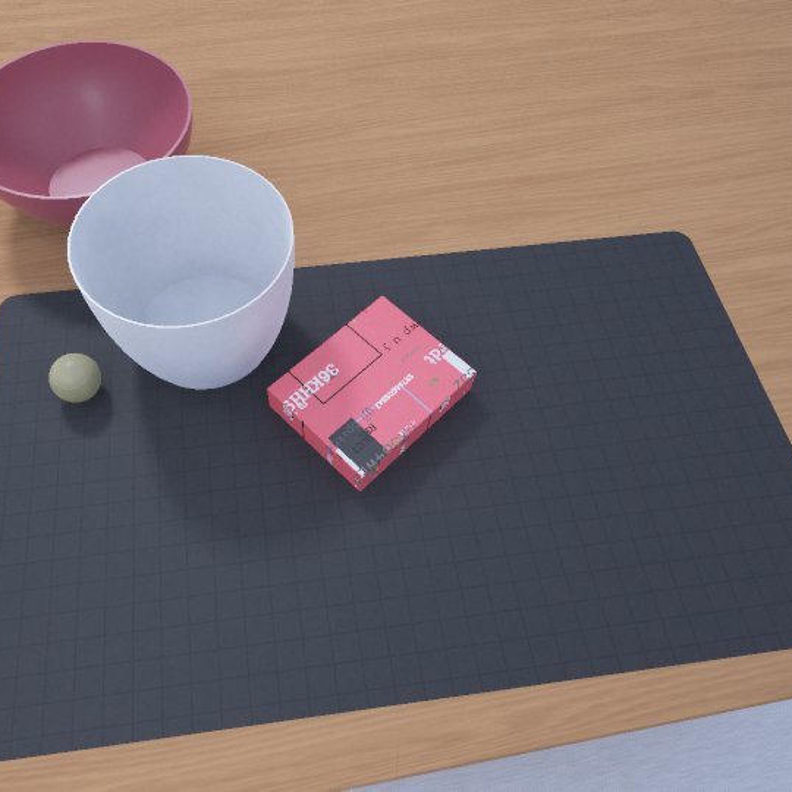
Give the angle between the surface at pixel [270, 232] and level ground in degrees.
83°

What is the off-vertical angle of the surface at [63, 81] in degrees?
24°

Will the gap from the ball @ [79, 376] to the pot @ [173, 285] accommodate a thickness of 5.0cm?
nope

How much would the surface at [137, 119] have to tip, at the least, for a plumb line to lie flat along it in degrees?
41°

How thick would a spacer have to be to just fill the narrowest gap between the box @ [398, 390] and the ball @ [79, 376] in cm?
13.6cm

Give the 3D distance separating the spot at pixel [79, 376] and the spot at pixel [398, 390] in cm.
24.9cm

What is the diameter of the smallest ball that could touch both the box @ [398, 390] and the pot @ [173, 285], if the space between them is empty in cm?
2.3cm

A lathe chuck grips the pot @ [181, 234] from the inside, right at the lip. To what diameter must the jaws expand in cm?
15.8cm

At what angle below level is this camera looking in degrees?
61°

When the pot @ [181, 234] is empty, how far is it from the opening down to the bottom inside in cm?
11.9cm

